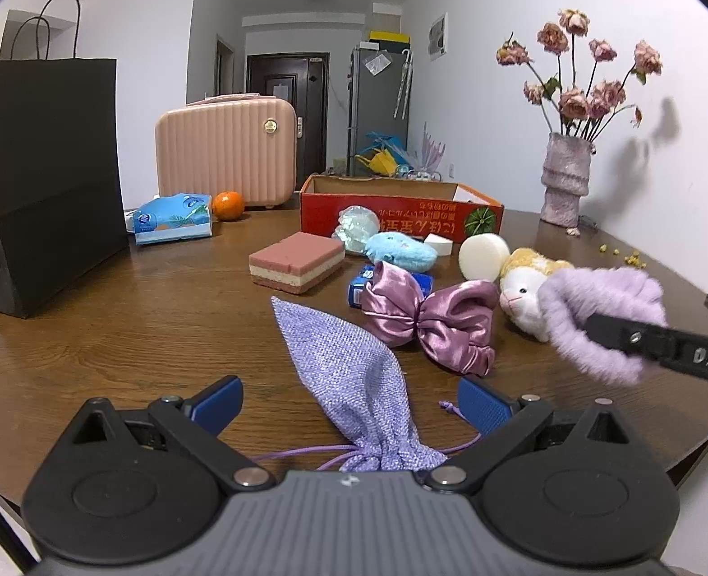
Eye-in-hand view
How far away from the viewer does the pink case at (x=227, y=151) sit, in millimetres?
618

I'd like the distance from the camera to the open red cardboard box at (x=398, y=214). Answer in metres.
0.507

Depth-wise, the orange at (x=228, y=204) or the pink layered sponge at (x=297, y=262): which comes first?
pink layered sponge

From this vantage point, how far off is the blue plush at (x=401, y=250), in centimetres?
38.8

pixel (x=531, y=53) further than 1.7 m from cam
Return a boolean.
false

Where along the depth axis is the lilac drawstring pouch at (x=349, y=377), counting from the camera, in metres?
0.168

